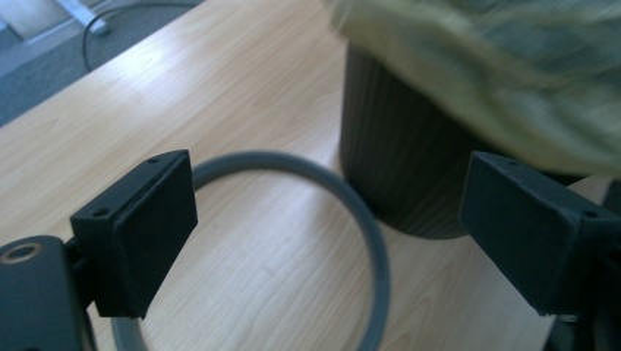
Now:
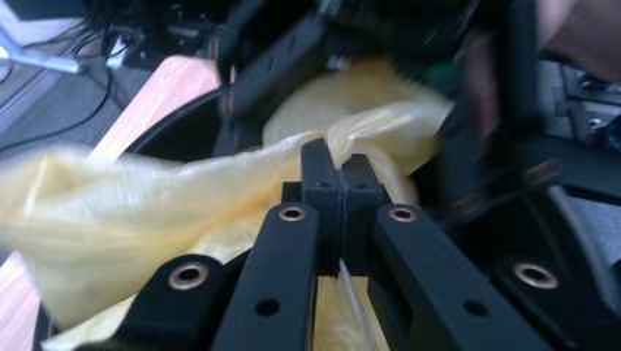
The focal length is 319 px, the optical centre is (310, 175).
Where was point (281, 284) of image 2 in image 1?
on the gripper
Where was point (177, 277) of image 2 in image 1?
on the gripper
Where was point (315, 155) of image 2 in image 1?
out of view
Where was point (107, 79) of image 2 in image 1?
out of view
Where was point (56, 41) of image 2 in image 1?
out of view
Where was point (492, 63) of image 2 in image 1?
moved
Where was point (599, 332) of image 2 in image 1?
on the gripper
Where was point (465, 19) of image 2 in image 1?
moved
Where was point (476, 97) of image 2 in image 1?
moved
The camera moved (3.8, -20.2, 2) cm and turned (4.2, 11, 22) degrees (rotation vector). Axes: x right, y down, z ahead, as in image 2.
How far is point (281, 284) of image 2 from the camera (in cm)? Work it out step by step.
Same point in image 1: it moves with the camera, so can't triangulate
Depth ~ 5.7 cm
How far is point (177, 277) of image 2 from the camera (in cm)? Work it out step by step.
Same point in image 1: it moves with the camera, so can't triangulate
Depth ~ 6.1 cm
